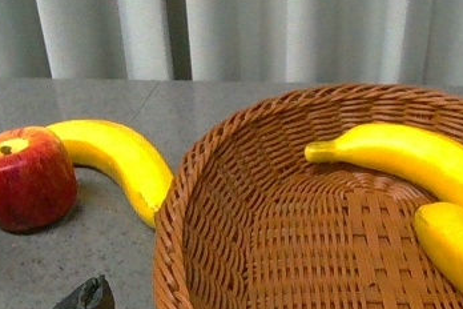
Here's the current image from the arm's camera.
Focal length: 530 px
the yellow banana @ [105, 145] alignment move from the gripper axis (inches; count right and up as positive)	(-5, -5)
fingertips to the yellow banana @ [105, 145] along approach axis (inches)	12
